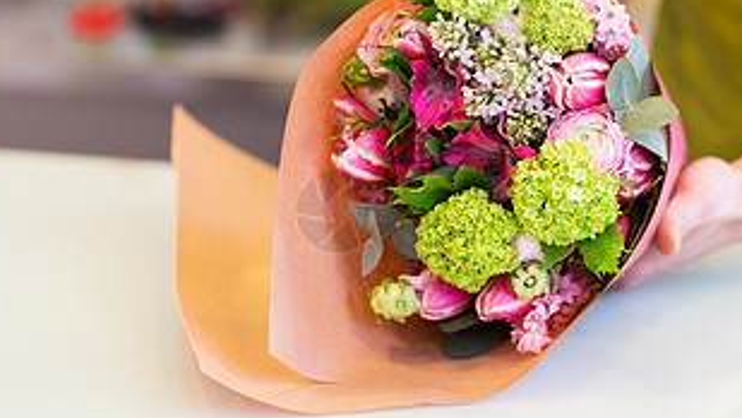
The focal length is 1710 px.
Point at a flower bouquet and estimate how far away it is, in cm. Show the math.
Position in the image: (428, 193)
Endpoints: (207, 371), (635, 30)
Apparent size = sqrt((635 - 207)**2 + (371 - 30)**2) = 547 px
Actual size ~ 35.7 cm
Depth = focal length * actual size / apparent size = 1710 * 35.7 / 547 = 111.6 cm
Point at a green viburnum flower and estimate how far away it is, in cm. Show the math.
Position in the image: (563, 195)
Endpoints: (515, 174), (615, 217)
Apparent size = sqrt((615 - 515)**2 + (217 - 174)**2) = 109 px
Actual size ~ 6.8 cm
Depth = focal length * actual size / apparent size = 1710 * 6.8 / 109 = 106.7 cm
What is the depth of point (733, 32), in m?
1.647
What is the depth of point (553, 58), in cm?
109.9
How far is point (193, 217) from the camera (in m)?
1.256
